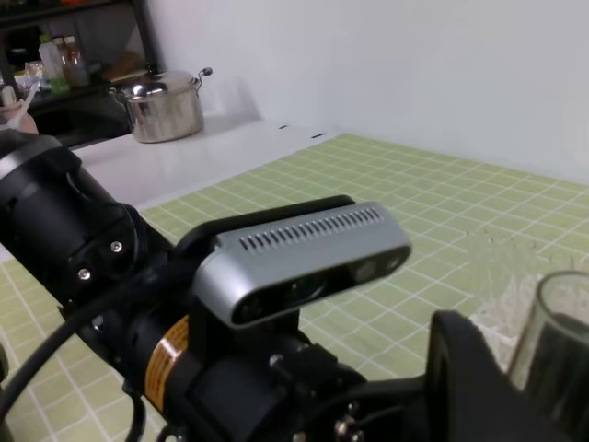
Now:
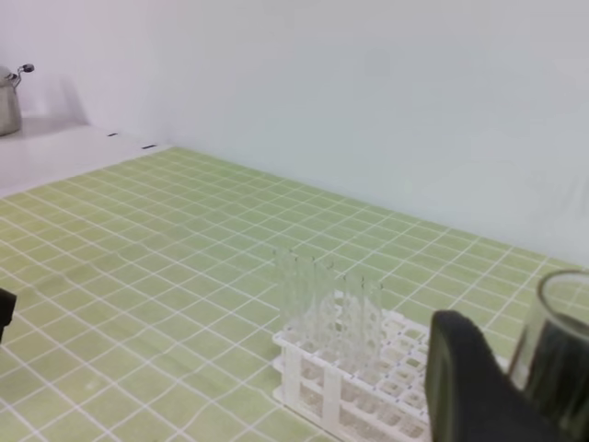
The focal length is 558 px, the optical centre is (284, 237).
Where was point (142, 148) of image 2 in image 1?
[311, 138]
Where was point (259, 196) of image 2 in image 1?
[432, 177]
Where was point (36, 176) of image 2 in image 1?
[221, 170]
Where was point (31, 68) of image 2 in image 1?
[210, 71]
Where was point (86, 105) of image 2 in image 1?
[258, 101]
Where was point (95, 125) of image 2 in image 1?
[267, 119]
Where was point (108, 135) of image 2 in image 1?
[279, 128]
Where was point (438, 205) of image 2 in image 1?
out of view
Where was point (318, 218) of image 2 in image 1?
[501, 197]
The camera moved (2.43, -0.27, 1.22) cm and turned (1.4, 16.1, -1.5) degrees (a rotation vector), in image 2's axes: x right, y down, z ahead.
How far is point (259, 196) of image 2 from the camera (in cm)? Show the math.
Match in image 1: (432, 177)
Lens distortion: small
With the camera's turn undone = (432, 177) rotated by (-1.4, -16.1, 1.5) degrees = (273, 194)
Disparity in x = 273 - 259 = 14 px
Pixels from centre = 273 - 284 = -11 px
Depth = (focal length * move right - pixels from centre * move ahead) / disparity = (558 * 2.43 - (-11) * 1.22) / 14 = (1355.94 - (-13.42)) / 14 = 1369.36 / 14 = 97.8 cm
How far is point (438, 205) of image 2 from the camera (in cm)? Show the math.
Match in image 1: out of view, so can't triangulate
Depth: about 86.8 cm
